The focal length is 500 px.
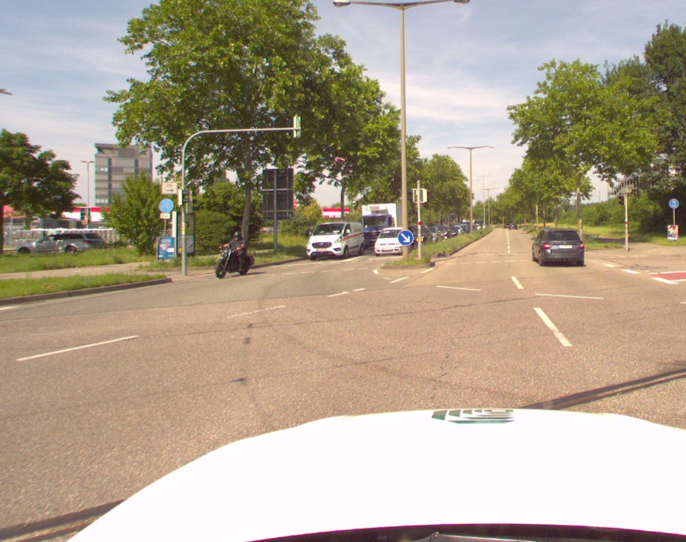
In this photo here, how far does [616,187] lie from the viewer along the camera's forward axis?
29984mm

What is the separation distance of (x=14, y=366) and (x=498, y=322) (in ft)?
20.3

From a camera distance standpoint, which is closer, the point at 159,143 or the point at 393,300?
the point at 393,300

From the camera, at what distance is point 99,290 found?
15.8 m

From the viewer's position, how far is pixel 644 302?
873 centimetres

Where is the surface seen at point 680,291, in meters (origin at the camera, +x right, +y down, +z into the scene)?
(7.36, 0.54, 9.70)

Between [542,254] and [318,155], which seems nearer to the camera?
[542,254]

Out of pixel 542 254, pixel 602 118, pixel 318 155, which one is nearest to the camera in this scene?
pixel 542 254

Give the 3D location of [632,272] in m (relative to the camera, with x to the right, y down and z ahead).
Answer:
(9.10, 0.14, 14.30)

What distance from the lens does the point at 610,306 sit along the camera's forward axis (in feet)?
27.3

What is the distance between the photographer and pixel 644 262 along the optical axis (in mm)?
17869

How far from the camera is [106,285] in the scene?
53.0 feet

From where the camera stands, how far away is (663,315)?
7.25m

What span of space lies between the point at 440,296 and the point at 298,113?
49.6ft

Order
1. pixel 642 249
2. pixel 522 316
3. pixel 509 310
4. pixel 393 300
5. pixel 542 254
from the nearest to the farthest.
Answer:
pixel 522 316
pixel 509 310
pixel 393 300
pixel 542 254
pixel 642 249

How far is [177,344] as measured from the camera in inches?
307

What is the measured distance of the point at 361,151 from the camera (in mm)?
36452

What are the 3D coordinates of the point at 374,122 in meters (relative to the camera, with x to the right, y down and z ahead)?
(2.53, -11.03, 37.47)

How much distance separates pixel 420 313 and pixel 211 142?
20735 millimetres

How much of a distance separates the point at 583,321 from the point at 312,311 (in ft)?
16.4

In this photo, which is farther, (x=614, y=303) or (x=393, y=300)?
(x=393, y=300)

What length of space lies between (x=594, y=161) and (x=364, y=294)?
918 inches

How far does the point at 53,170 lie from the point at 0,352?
30.3 metres
